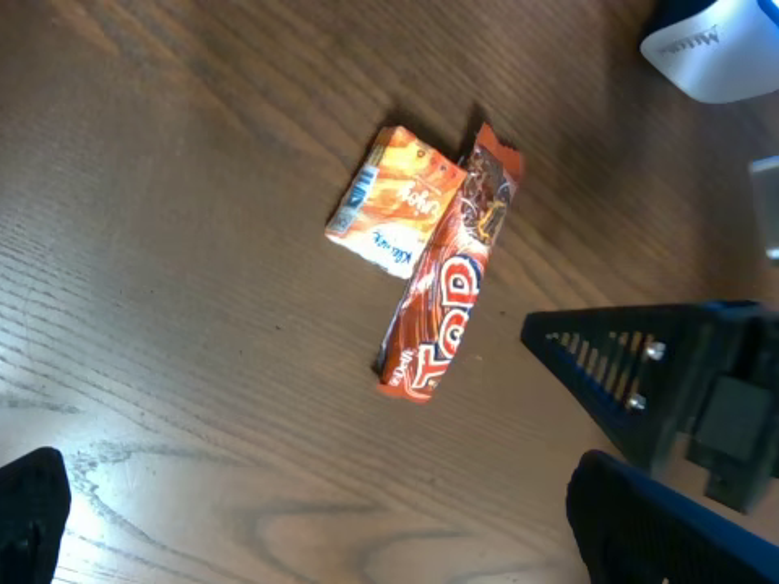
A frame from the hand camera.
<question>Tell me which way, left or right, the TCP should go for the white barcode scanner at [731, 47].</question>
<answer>Right</answer>
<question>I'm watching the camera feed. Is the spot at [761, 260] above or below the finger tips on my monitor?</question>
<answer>Above</answer>
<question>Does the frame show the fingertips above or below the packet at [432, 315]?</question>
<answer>Below</answer>
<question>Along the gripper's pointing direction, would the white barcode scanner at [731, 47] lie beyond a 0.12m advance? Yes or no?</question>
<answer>Yes</answer>
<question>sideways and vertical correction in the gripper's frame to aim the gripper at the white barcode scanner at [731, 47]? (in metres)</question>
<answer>0.255m right, 0.067m up</answer>
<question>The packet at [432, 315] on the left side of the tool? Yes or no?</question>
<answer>No</answer>
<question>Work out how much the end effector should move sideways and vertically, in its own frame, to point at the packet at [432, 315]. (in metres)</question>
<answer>0.073m right, 0.084m down</answer>
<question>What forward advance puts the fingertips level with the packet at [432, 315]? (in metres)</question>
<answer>0.218m</answer>
